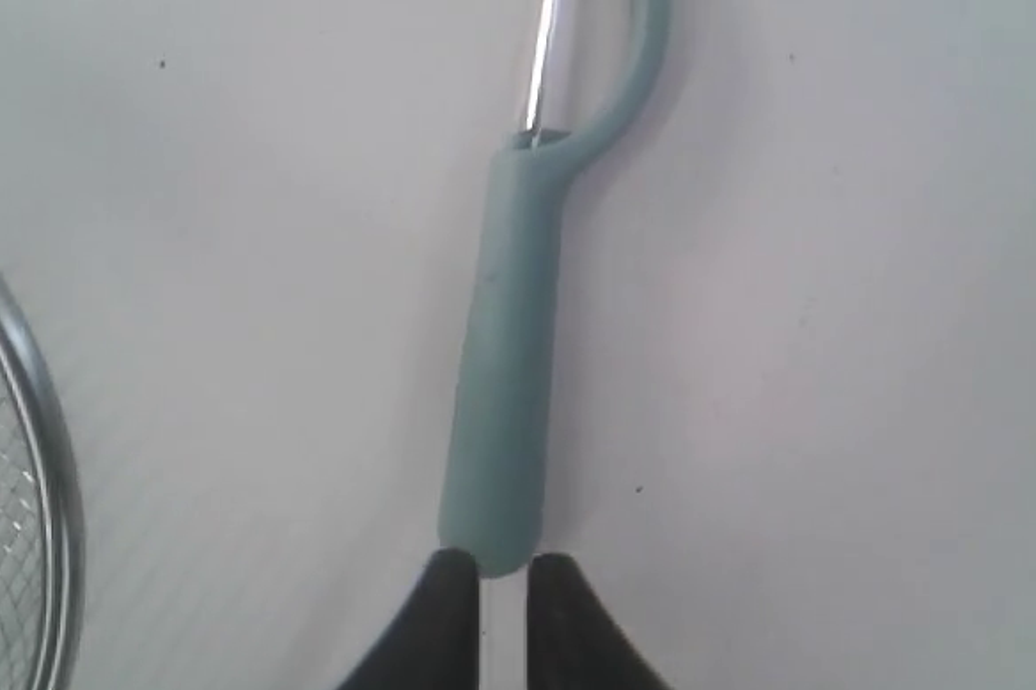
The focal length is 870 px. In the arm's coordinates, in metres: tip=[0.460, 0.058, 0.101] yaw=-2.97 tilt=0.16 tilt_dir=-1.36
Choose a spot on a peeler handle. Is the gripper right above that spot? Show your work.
Peeler handle: at (506, 392)
Spot straight below the gripper: (497, 461)
Gap right in the picture ≈ 0.002 m
Gap up in the picture ≈ 0.015 m
Picture right, in the arm's axes = (cos(yaw), sin(yaw)) = (cos(-2.97), sin(-2.97)) = (-0.985, -0.171)
Picture up, in the arm's axes = (-sin(yaw), cos(yaw)) = (0.171, -0.985)
Move = gap right × picture right + gap up × picture up = 0.002 × (-0.985, -0.171) + 0.015 × (0.171, -0.985) = (0.001, -0.015) m
New position = tip + move = (0.460, 0.058) + (0.001, -0.015) = (0.461, 0.043) m
Distance to move = √(0.001² + (-0.015)²) = 0.015 m
Lined up (within 0.02 m)? 0.015 < 0.02, so yes
